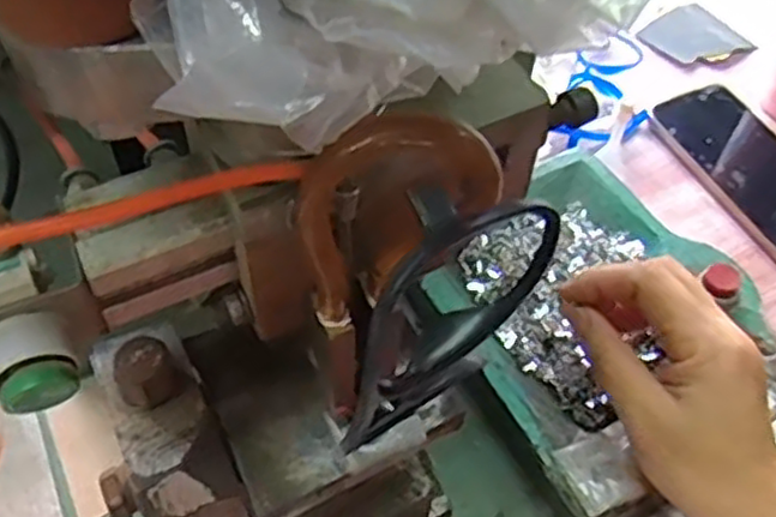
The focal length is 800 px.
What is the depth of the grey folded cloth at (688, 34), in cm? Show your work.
Opposite edges: (635, 34), (755, 46)
Physical size ≈ 10.5 cm
Size in pixels = √((755 - 635)² + (46 - 34)²) = 121 px
Distance from the camera = focal length × physical size / size in pixels = 800 × 10.5 / 121 = 69.4 cm
